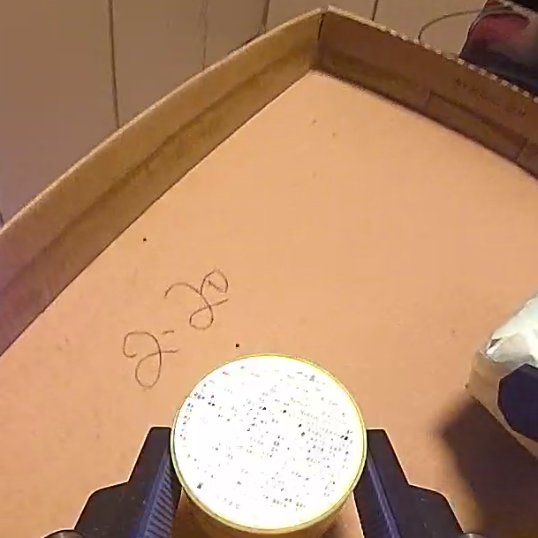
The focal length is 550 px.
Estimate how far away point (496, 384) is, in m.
0.137
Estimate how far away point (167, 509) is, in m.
0.102
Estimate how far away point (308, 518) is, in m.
0.098
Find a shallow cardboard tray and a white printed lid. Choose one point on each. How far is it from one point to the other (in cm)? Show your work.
Shallow cardboard tray: pixel (95, 200), depth ≈ 17.6 cm
White printed lid: pixel (269, 440), depth ≈ 10.7 cm
Gap across the image ≈ 8.7 cm
Depth gap = 17.6 - 10.7 = 6.9 cm
Total distance = √(gap across the image² + depth gap²) = √(8.7² + 6.9²) = 11.1 cm
